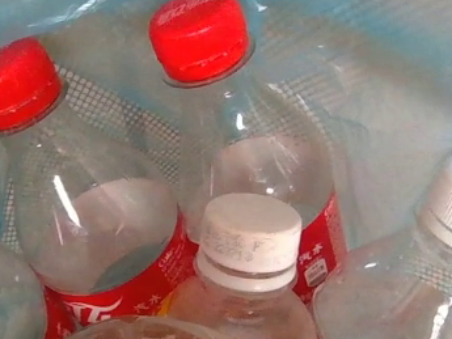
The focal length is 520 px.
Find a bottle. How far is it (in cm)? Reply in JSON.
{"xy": [98, 221], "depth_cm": 18.6}
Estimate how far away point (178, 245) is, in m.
0.197
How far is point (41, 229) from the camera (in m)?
0.183
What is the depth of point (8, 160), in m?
0.177
